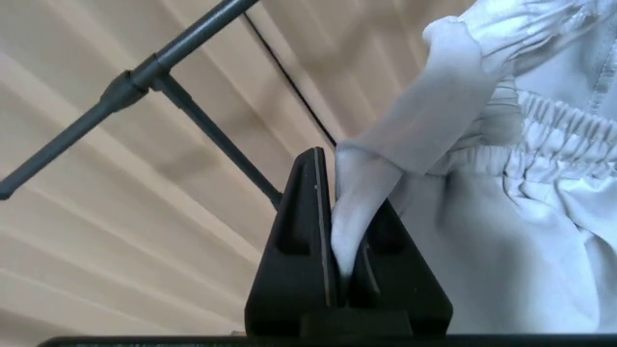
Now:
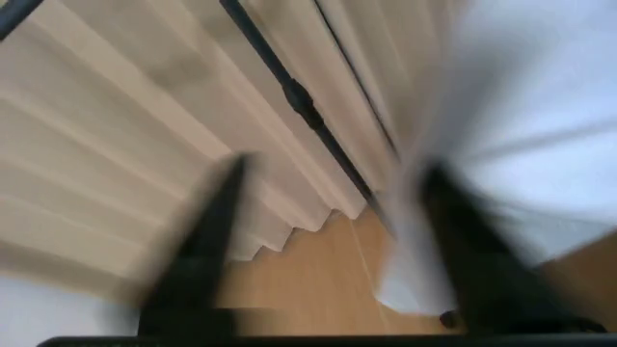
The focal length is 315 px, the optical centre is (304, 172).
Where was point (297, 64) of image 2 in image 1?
[293, 154]
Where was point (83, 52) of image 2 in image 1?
[103, 149]
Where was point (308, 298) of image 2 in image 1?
out of view
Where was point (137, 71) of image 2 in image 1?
[149, 163]
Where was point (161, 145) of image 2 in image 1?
[168, 222]
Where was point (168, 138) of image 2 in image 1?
[174, 217]
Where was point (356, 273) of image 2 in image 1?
out of view
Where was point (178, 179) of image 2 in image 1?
[183, 252]
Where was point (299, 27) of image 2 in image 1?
[294, 125]
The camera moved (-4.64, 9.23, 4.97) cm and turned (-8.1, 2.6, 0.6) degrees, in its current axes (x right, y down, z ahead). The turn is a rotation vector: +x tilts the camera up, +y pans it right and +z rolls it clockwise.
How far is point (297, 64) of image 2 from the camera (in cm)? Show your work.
Match in image 1: (293, 154)
Lens distortion: small
Corrected for the turn = (293, 154) rotated by (8.1, -2.6, -0.6) degrees = (278, 109)
Parallax in y = 109 - 64 = 45 px
Pixels from centre = 109 - 172 = -63 px
Depth = (focal length · move down - pixels from centre · move ahead) / parallax = (315 · 9.23 - (-63) · 4.97) / 45 = (2907.45 - (-313.11)) / 45 = 3220.56 / 45 = 71.6 cm
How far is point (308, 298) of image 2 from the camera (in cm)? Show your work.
Match in image 1: out of view, so can't triangulate
Estimated depth ≈ 123.2 cm
